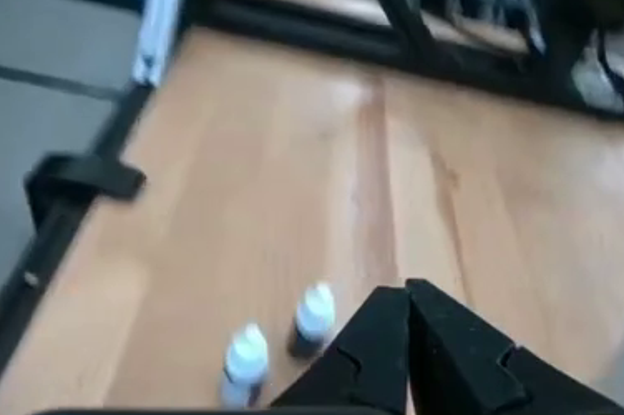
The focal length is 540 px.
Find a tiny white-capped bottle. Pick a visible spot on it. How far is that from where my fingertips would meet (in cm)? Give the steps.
Where the fingertips would meet: pixel (405, 298), depth ≈ 10.9 cm
Tiny white-capped bottle: pixel (248, 347), depth ≈ 22.4 cm
Forward = object depth - fingertip depth = 22.4 - 10.9 = 11.5 cm
Right of the fingertips ≈ -5.4 cm
Down from the fingertips ≈ 4.0 cm
Straight-line distance = √(forward² + right² + down²) = √(11.5² + (-5.4)² + 4.0²) = 13.3 cm
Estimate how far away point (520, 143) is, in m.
0.48
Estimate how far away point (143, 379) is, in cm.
24.2
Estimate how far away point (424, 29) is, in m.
0.51
